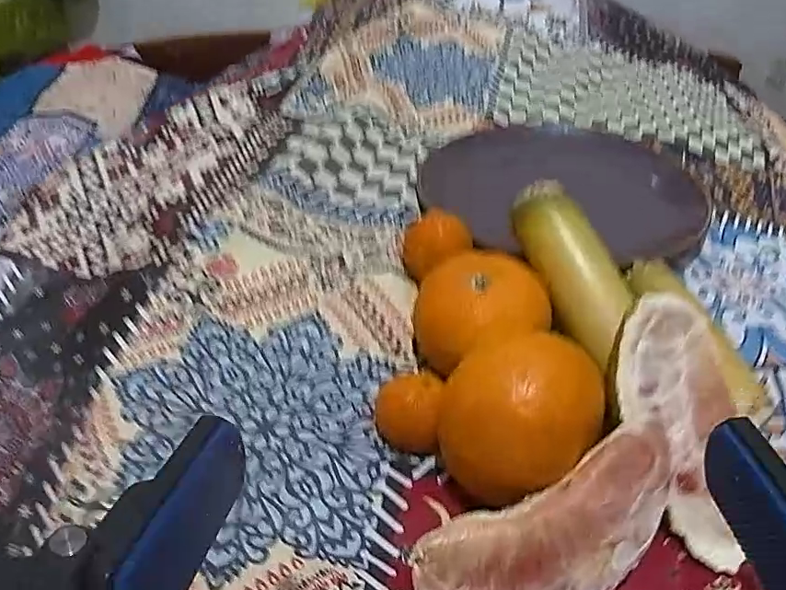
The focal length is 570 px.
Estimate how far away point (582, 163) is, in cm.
40.7
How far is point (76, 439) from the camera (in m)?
0.181
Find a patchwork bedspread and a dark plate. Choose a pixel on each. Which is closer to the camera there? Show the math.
Patchwork bedspread: pixel (210, 260), depth ≈ 26.6 cm
Dark plate: pixel (645, 206), depth ≈ 36.2 cm
Compare the depths: 26.6 < 36.2
Closer: patchwork bedspread
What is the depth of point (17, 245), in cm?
28.2
